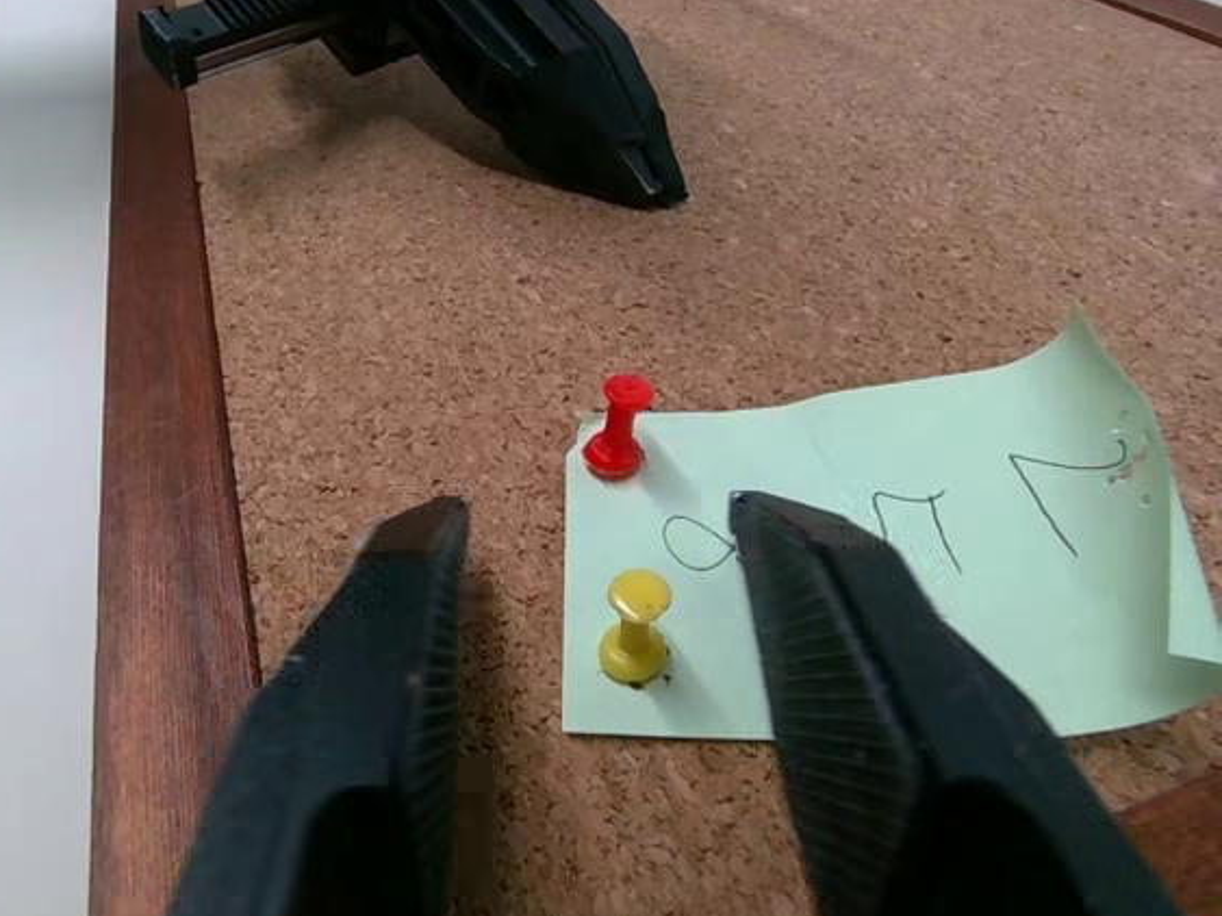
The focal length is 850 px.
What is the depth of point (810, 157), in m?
0.18
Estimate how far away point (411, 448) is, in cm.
12.5
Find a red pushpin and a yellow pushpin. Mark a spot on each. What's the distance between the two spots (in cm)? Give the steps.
Red pushpin: pixel (615, 430), depth ~ 11.5 cm
Yellow pushpin: pixel (634, 628), depth ~ 9.2 cm
Gap across the image ~ 2.2 cm
Depth gap = 11.5 - 9.2 = 2.3 cm
Total distance = sqrt(gap across the image**2 + depth gap**2) = sqrt(2.2**2 + 2.3**2) = 3.2 cm
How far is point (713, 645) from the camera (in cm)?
9.8
